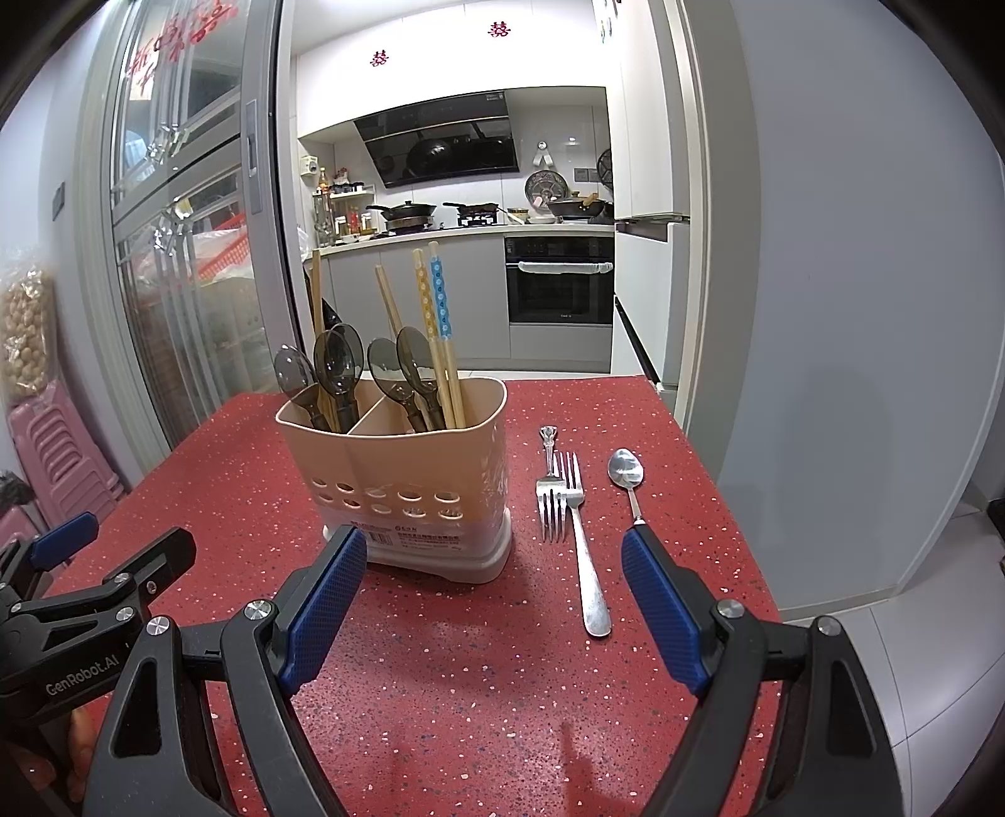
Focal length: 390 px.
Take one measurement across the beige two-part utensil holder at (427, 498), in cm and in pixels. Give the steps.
Actual size ≈ 12.1 cm
Edge pixels: (392, 401), (395, 565)
Apparent size = sqrt((395 - 392)^2 + (565 - 401)^2) = 164 px
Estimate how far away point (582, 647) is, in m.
0.216
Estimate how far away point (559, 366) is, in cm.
202.3
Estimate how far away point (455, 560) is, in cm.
26.4
